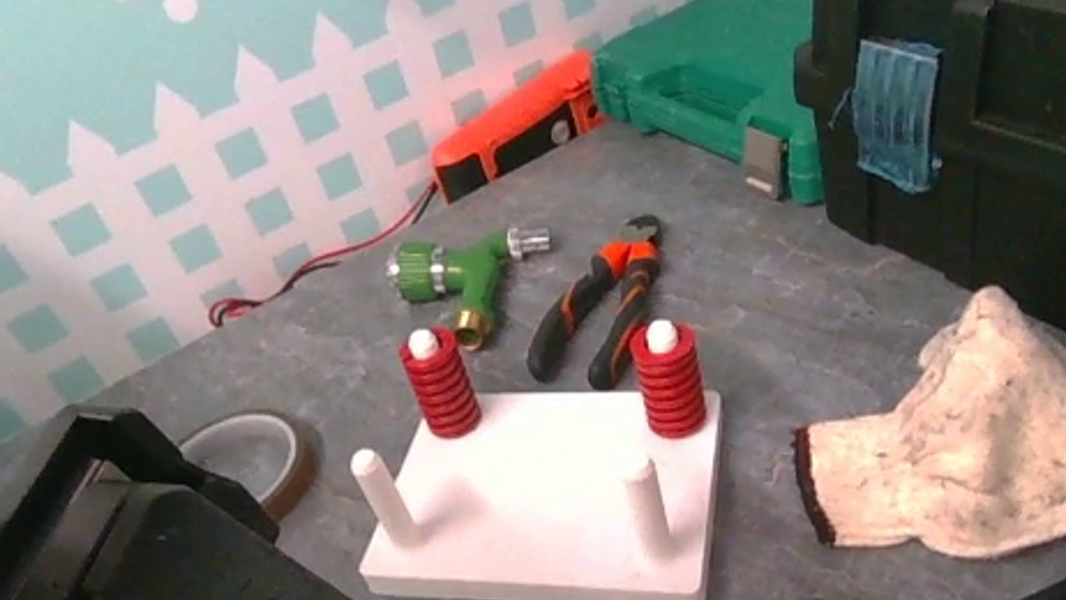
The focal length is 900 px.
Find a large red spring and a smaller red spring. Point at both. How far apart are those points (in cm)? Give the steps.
Large red spring: pixel (663, 349), depth ≈ 40.1 cm
Smaller red spring: pixel (437, 377), depth ≈ 44.4 cm
Difference across the image ≈ 10.6 cm
Depth difference = 44.4 - 40.1 = 4.3 cm
Distance = √(difference across the image² + depth difference²) = √(10.6² + 4.3²) = 11.4 cm
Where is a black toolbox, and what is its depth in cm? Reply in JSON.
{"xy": [1037, 65], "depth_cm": 36.9}
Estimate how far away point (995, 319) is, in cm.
38.0
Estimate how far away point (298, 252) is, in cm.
69.5
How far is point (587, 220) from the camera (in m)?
0.615
